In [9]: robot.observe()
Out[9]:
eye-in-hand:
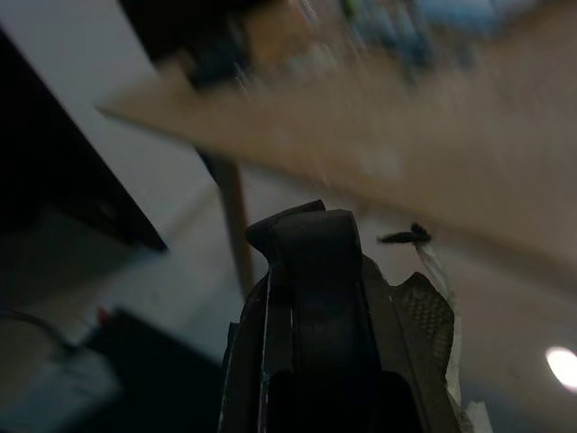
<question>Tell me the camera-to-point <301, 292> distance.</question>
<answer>Around 8.2 cm.</answer>
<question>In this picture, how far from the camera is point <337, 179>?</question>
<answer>Around 25.9 cm.</answer>
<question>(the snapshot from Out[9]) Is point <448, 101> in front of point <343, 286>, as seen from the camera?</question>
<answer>No.</answer>
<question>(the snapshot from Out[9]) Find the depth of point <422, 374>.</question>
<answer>Around 6.5 cm.</answer>
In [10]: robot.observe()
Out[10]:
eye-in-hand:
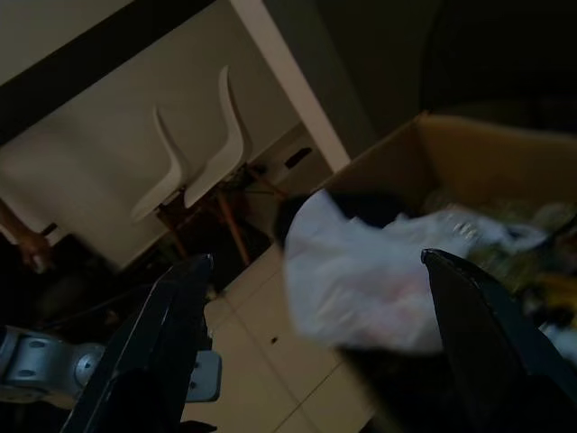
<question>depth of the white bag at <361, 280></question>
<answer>Around 31.3 cm.</answer>
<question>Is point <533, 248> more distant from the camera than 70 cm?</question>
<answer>No.</answer>
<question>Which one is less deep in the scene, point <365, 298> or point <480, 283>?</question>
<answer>Point <480, 283>.</answer>
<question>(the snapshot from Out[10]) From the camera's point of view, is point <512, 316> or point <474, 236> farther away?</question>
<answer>Point <474, 236>.</answer>
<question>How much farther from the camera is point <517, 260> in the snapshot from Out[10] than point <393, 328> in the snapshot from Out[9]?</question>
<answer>24.7 cm.</answer>
